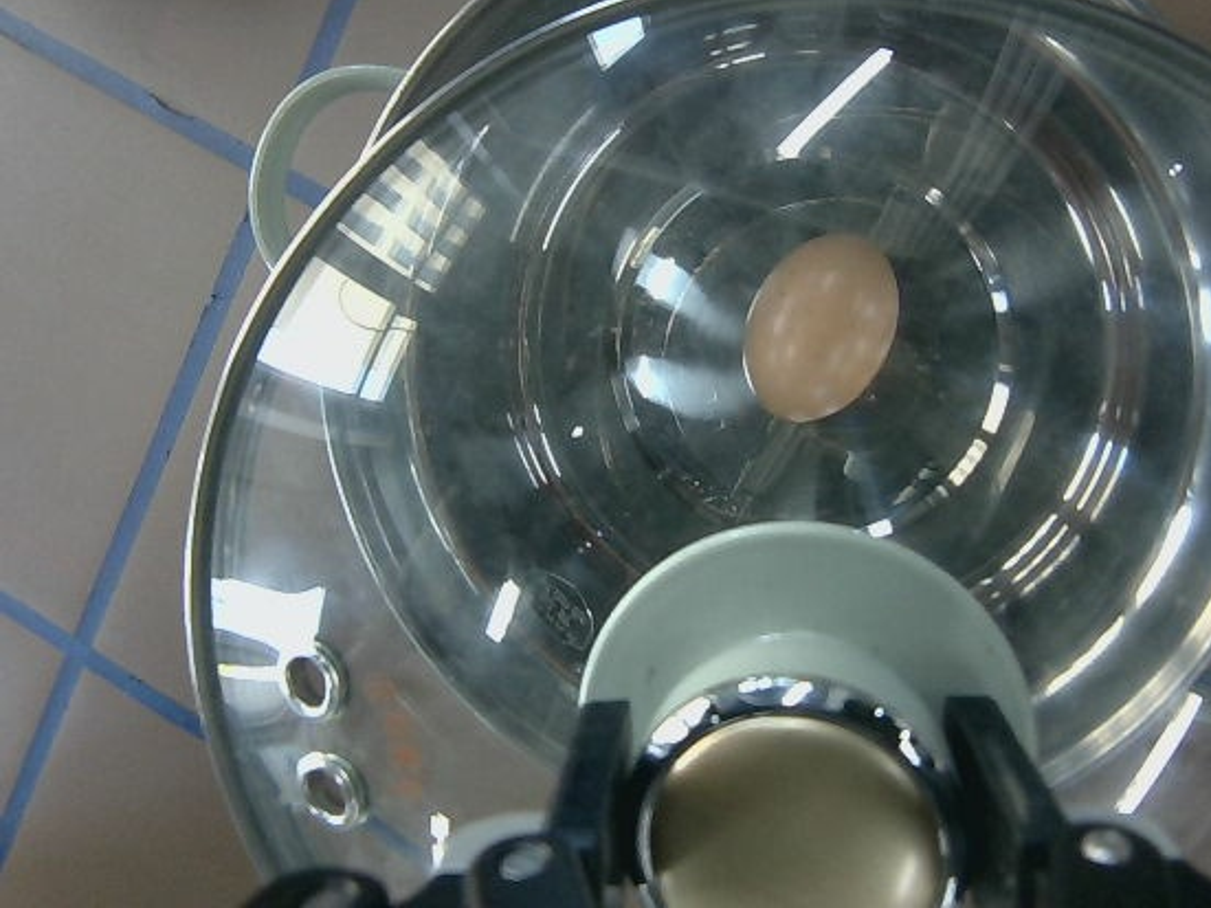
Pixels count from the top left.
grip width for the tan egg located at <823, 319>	43 millimeters
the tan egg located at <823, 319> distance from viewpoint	306 millimeters
